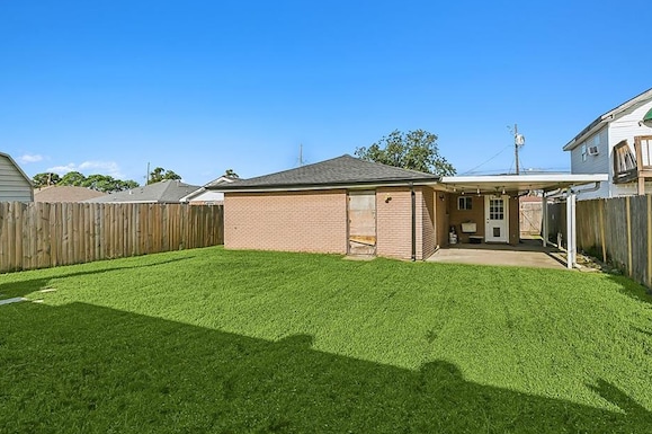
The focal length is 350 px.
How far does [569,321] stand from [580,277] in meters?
3.62

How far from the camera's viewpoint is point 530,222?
74.3ft

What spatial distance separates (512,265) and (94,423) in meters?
9.45

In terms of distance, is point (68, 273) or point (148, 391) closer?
point (148, 391)

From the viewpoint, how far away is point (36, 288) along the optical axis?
689 cm

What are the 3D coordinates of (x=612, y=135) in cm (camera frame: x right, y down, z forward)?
(1177, -333, 1438)

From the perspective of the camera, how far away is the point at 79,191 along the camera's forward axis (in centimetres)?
3399

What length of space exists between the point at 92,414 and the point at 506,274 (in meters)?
8.01

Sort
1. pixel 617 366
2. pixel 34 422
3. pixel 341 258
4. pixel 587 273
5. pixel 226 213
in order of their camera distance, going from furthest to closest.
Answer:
pixel 226 213 > pixel 341 258 > pixel 587 273 > pixel 617 366 > pixel 34 422

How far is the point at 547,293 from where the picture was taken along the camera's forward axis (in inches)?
247

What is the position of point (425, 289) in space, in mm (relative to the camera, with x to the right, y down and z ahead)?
(1890, 1381, 6656)

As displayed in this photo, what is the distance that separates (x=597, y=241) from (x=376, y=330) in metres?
9.09

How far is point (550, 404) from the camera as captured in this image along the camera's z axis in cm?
278

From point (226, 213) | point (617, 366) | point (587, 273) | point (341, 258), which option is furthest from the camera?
point (226, 213)

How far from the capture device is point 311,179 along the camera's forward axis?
11.9 meters

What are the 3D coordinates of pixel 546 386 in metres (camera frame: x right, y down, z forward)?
(1.92, 1.47, 3.05)

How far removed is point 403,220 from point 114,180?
60.7m

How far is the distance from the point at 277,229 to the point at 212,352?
8706 mm

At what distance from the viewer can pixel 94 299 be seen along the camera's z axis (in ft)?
19.8

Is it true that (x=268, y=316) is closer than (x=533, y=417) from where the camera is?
No

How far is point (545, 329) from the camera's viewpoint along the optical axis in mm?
4441

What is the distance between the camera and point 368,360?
3.61 meters

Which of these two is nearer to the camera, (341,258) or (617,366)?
(617,366)
